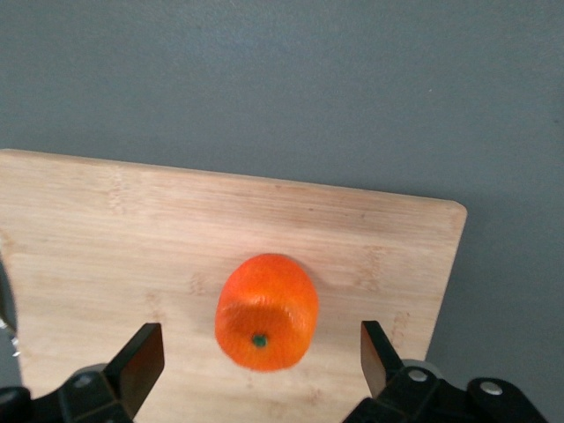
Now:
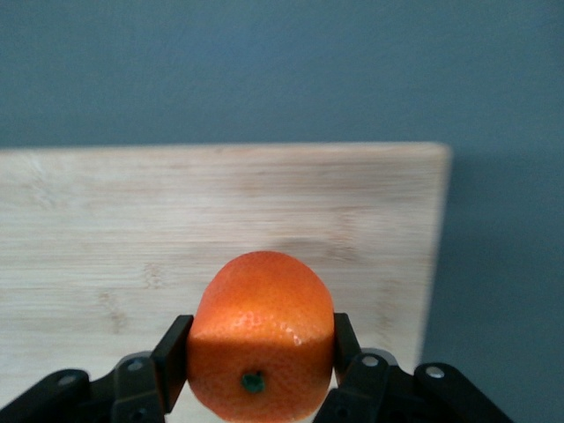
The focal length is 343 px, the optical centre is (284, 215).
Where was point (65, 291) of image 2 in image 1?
[116, 287]
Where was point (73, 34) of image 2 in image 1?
[172, 75]
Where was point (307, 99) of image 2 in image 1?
[358, 153]
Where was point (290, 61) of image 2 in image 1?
[348, 121]
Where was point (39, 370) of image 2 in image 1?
[75, 356]
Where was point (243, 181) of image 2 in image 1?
[294, 214]
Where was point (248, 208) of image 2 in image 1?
[294, 236]
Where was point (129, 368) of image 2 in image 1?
on the gripper
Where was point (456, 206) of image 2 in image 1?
[466, 256]
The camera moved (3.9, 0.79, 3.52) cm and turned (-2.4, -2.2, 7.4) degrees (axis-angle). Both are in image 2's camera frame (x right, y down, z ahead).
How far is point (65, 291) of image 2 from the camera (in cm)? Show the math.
Same point in image 1: (116, 287)
Lens distortion: small
Corrected for the turn = (116, 287) rotated by (2.4, 2.2, -7.4) degrees = (143, 291)
Disparity in x = 143 - 65 = 78 px
Pixels from centre = 143 - 284 = -141 px
Depth = (focal length · move right - pixels from centre · move ahead) / disparity = (343 · 3.9 - (-141) · 3.52) / 78 = (1337.7 - (-496.32)) / 78 = 1834.02 / 78 = 23.5 cm
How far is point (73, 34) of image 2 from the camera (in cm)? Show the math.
Same point in image 1: (172, 75)
Lens distortion: small
Corrected for the turn = (172, 75) rotated by (2.4, 2.2, -7.4) degrees = (167, 75)
Disparity in x = 167 - 73 = 94 px
Pixels from centre = 167 - 284 = -117 px
Depth = (focal length · move right - pixels from centre · move ahead) / disparity = (343 · 3.9 - (-117) · 3.52) / 94 = (1337.7 - (-411.84)) / 94 = 1749.54 / 94 = 18.6 cm
